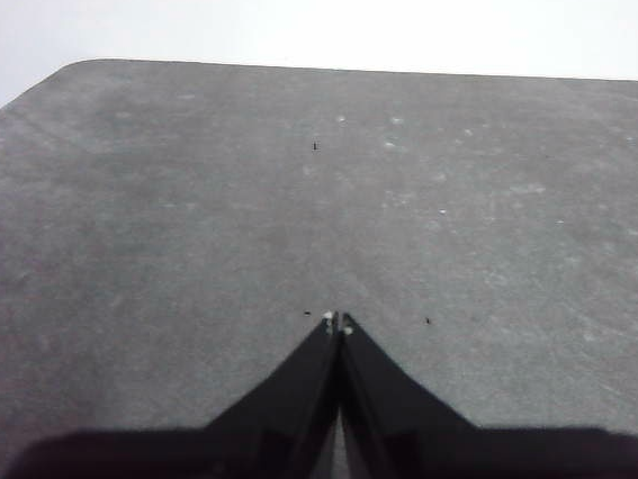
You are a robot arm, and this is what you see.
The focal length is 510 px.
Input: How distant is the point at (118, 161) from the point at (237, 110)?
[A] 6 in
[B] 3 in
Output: A
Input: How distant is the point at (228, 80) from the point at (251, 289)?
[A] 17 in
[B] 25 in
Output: A
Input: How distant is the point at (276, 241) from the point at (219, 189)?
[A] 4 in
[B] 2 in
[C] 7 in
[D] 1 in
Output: A
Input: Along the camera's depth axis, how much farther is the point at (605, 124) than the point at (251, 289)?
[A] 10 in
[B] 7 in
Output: A
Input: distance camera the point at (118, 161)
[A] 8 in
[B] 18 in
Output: B
